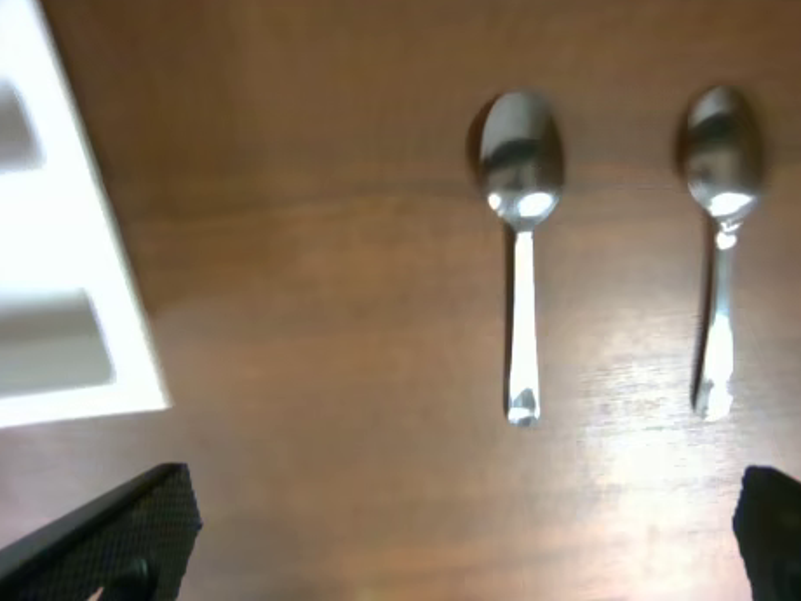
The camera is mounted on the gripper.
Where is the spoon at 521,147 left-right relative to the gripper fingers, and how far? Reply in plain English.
Approximately 2.8 cm right.
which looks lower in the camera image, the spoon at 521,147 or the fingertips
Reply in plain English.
The fingertips are lower in the camera image.
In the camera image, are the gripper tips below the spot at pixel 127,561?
No.
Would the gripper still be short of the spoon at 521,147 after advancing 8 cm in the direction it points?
Yes
